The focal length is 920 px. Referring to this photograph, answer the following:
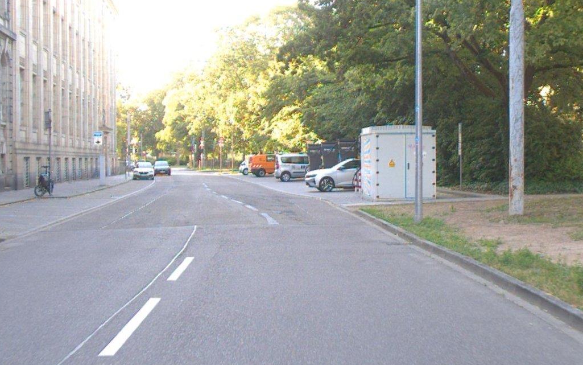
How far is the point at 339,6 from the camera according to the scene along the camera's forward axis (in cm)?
3291

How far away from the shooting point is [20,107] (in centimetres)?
4380

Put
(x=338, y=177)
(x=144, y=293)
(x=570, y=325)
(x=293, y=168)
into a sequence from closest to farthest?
(x=570, y=325)
(x=144, y=293)
(x=338, y=177)
(x=293, y=168)

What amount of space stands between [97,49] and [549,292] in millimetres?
69851

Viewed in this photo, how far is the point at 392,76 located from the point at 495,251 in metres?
27.1

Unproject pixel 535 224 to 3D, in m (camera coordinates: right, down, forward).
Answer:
(4.97, 0.81, 18.63)

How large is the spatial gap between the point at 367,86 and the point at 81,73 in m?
28.1

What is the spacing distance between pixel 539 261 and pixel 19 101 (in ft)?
117

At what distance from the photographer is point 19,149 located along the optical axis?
43374mm

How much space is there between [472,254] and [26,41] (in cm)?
3704

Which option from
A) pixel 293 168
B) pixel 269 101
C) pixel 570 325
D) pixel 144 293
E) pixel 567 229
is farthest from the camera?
pixel 269 101

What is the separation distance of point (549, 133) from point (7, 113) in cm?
2439

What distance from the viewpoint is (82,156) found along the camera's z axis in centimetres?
6571

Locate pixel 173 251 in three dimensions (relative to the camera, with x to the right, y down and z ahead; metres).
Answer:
(-1.98, 1.10, 15.43)

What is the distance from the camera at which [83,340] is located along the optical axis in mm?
7795

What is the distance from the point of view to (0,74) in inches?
1580

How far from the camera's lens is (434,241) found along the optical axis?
52.6 ft

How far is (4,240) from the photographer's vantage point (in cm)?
1862

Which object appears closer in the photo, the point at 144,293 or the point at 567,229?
the point at 144,293

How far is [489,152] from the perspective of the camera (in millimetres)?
36077

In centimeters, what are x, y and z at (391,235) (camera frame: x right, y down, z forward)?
(205, 103, 1880)

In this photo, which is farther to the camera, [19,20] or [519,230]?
[19,20]

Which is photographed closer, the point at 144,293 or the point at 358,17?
the point at 144,293
